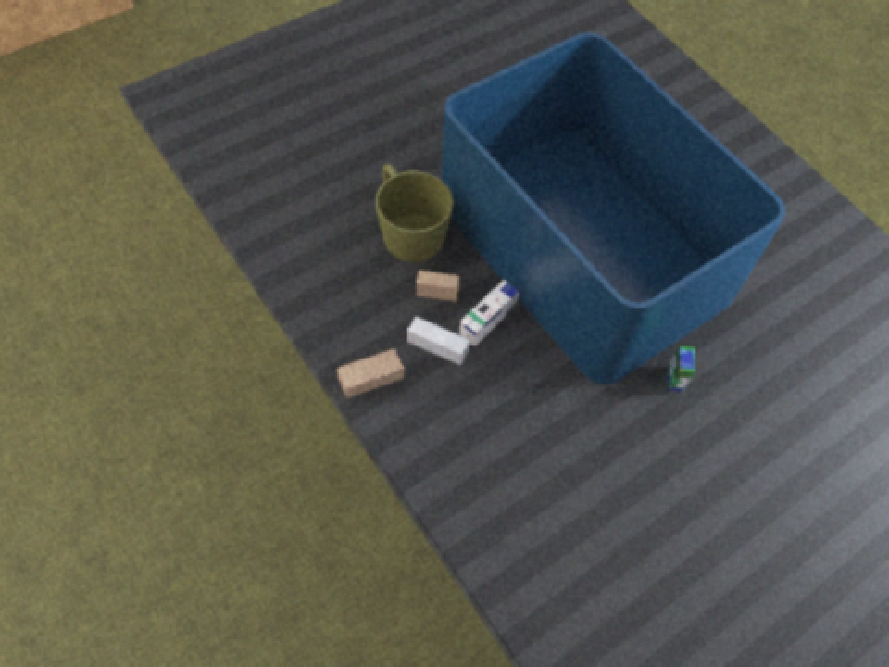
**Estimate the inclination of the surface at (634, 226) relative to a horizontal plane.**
0°.

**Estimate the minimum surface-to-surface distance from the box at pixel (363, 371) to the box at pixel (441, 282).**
9.3 centimetres.

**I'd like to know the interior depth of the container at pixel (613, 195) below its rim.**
17.0 centimetres.

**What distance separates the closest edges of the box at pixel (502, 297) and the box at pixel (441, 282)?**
3.5 centimetres.

